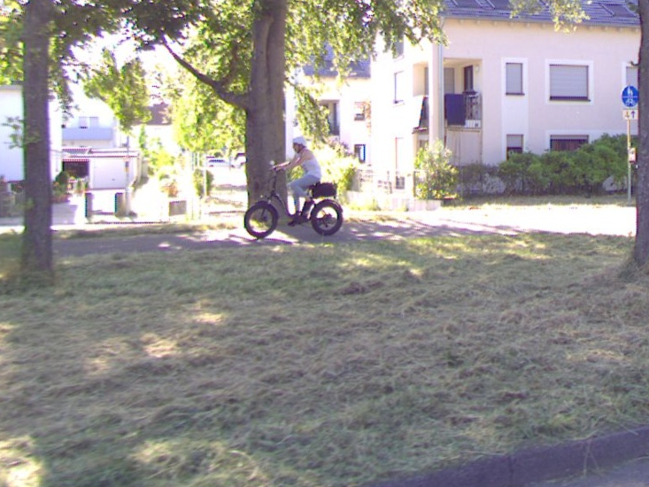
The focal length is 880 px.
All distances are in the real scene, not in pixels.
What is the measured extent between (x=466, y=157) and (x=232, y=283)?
26879mm

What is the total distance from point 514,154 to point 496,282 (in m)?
25.2

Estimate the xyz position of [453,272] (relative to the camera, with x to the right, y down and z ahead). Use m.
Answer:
(1.40, 0.30, 9.40)

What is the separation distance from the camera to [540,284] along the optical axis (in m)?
8.24

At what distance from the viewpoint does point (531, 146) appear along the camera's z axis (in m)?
32.7

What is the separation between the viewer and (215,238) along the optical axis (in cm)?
1469

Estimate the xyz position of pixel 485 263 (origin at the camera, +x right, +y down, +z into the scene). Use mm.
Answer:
(1841, 231, 9950)

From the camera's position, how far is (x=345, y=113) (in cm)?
6030

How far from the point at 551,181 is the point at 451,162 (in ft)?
14.5

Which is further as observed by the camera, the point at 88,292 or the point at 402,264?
the point at 402,264

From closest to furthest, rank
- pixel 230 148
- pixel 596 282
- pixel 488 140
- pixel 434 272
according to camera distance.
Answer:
pixel 596 282
pixel 434 272
pixel 230 148
pixel 488 140

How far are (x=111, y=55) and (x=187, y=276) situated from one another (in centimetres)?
1813

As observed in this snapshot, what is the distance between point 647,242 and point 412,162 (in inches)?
1131

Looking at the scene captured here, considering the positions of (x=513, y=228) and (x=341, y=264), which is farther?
(x=513, y=228)

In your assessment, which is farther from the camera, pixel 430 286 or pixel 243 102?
pixel 243 102

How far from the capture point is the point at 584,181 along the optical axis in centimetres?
3227

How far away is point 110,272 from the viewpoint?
10.3 meters

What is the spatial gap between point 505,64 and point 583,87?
3783 millimetres

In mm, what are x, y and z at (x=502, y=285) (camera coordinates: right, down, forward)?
(1662, 386, 8127)

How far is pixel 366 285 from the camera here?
27.8 ft

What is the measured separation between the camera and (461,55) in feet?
115

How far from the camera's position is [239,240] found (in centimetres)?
1443

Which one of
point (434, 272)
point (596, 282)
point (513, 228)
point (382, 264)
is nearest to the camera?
point (596, 282)
